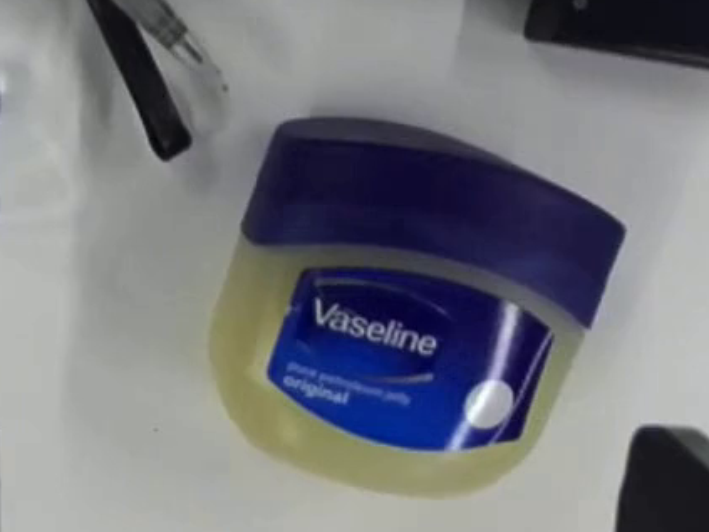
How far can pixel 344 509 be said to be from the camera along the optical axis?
0.28 metres

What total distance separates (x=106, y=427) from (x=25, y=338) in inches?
1.14

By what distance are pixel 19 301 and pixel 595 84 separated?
133 millimetres

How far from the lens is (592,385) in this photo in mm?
288

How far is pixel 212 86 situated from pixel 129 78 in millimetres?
22

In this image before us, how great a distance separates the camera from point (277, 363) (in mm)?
225

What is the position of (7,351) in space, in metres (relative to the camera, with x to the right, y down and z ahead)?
(-0.078, 0.019, 0.250)

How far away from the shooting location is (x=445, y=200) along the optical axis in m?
0.22

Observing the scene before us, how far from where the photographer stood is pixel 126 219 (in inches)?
9.81

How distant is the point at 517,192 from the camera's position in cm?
22.2

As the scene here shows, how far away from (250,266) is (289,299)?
0.037ft

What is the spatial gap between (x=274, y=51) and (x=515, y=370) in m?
0.08

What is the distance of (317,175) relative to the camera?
221mm

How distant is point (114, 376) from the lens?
0.846ft

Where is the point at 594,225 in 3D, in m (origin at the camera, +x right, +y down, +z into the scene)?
(0.043, -0.007, 0.232)

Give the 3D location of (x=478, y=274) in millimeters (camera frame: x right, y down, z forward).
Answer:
(22, 2, 224)

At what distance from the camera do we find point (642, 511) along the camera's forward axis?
165 millimetres
